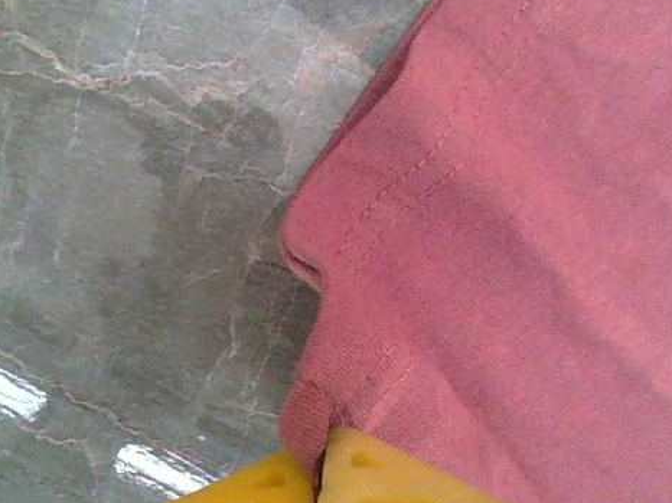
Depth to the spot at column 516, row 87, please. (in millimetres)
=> 126 millimetres
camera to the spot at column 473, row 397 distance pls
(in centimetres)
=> 13.6 centimetres
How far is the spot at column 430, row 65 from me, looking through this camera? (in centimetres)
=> 12.2 centimetres
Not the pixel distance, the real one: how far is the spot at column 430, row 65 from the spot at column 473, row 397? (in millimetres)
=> 77 millimetres
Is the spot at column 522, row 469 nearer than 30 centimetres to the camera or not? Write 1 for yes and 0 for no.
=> 1
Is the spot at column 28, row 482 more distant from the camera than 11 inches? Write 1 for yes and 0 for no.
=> 0
